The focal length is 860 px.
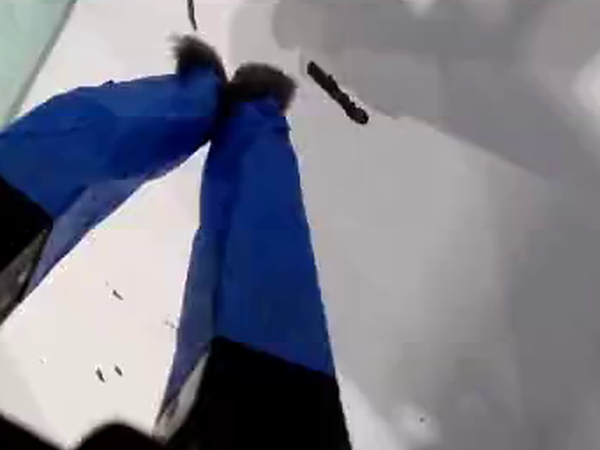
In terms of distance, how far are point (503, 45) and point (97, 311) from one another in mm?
153

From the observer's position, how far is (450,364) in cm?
18.7

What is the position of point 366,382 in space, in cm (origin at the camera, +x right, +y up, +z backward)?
(1.5, -3.6, -20.3)

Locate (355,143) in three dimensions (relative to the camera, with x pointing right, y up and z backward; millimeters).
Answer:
(12, 17, -183)

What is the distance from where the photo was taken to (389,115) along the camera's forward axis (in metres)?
0.176

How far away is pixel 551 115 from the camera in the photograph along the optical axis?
6.12 inches

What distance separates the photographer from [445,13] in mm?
161

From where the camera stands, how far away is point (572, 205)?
15.9 cm

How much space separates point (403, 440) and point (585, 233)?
69 mm

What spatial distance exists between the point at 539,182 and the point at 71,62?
0.438 ft

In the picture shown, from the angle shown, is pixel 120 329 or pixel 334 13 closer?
pixel 334 13

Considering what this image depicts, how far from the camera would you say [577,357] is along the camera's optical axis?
0.168 m

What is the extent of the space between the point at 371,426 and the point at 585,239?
2.86 inches

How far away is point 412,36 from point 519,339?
6.2 centimetres

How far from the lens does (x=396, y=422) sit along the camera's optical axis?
201 mm

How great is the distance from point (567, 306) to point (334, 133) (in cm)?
5.7

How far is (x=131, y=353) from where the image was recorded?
0.255 m

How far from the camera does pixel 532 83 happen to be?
156mm

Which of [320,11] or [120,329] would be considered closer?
[320,11]

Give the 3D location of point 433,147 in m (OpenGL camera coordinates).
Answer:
(0.026, 0.015, -0.172)
